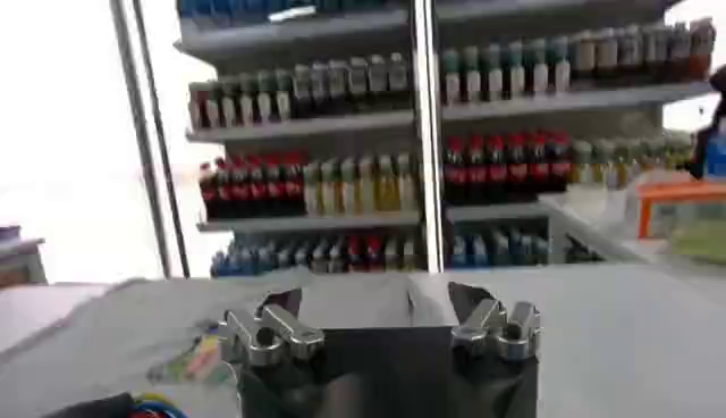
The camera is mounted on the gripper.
[request] Is distance camera to pixel <66, 115> smaller than 290cm?
[reply] Yep
[request] Depth to pixel <67, 117>, please. [centimeters]
[reply] Approximately 217cm
[request] From where this photo was taken, how far away is pixel <694, 281>, in centimeters?
[reply] Approximately 38cm
[request] Depth of pixel <75, 72> from the viewer, in centimeters?
[reply] Approximately 207cm
